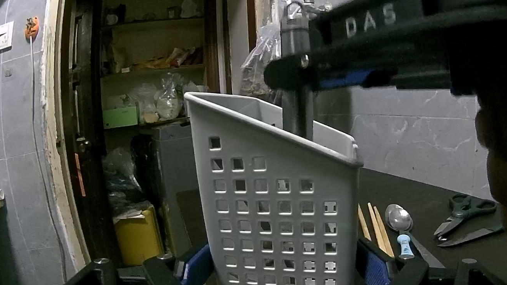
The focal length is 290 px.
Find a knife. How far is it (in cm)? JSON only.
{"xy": [472, 236], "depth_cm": 32.0}
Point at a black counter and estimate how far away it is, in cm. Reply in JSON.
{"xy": [430, 201], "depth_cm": 47.0}
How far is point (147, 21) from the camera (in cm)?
172.8
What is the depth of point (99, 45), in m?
1.57
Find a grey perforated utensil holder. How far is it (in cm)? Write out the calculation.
Pixel: (279, 217)
Opposite edges: (202, 208), (355, 207)
Span in the image = sqrt((355 - 202)^2 + (208 - 207)^2) = 153 px
Physical span ≈ 6.9 cm
Distance = focal length * physical span / span in the image = 290 * 6.9 / 153 = 13.1 cm
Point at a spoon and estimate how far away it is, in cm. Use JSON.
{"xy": [399, 221], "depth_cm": 37.7}
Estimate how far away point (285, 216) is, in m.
0.12
